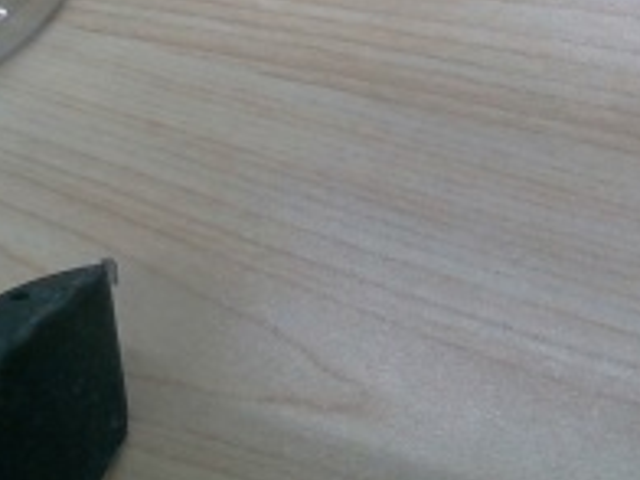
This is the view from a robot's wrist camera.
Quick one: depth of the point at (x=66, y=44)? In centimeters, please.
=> roughly 14.2 cm
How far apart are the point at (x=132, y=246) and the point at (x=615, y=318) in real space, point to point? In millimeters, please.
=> roughly 78 mm
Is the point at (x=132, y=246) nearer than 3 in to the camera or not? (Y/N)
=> N
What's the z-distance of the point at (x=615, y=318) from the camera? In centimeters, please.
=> roughly 10.3 cm
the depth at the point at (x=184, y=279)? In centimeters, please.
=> roughly 11.7 cm
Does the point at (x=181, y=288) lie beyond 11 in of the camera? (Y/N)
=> N
